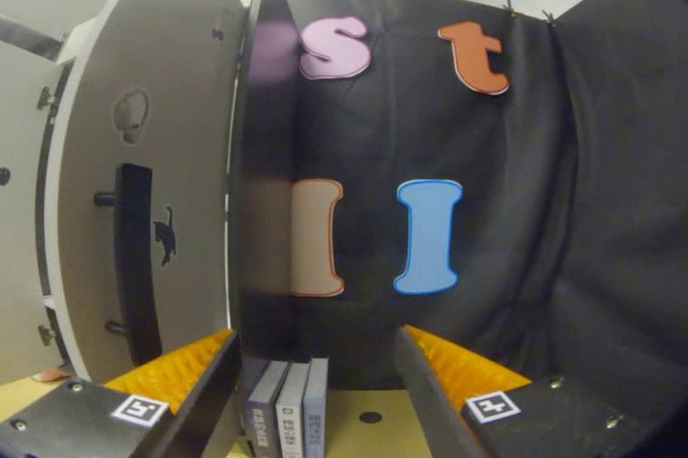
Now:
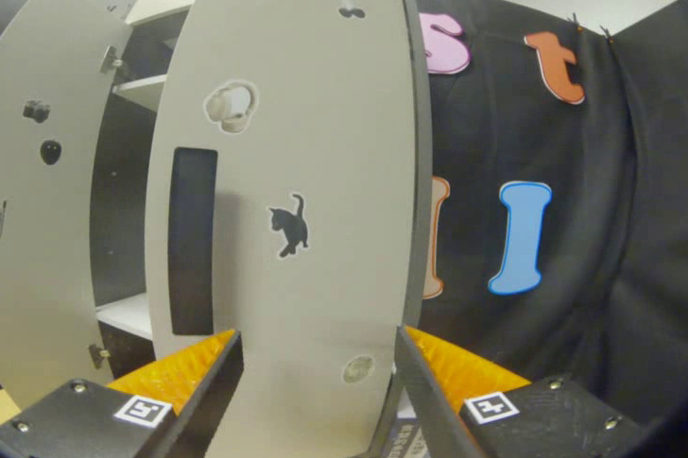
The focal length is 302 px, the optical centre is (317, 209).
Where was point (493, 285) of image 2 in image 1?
[400, 285]
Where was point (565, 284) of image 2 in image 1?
[489, 283]
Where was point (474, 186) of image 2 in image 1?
[369, 186]
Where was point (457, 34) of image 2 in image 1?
[361, 35]
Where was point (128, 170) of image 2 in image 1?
hidden
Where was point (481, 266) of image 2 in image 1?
[385, 265]
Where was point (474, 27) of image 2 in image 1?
[382, 26]
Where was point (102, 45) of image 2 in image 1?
[37, 86]
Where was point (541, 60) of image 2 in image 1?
[457, 52]
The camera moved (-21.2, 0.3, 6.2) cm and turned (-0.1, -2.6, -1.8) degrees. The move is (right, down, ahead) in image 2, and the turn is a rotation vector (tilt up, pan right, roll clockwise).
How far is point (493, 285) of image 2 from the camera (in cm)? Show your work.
Match in image 1: (400, 285)
Lens distortion: too large to triangulate
Estimated depth ~ 65.9 cm
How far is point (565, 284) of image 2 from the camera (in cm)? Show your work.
Match in image 1: (489, 283)
Lens distortion: too large to triangulate
Estimated depth ~ 62.1 cm
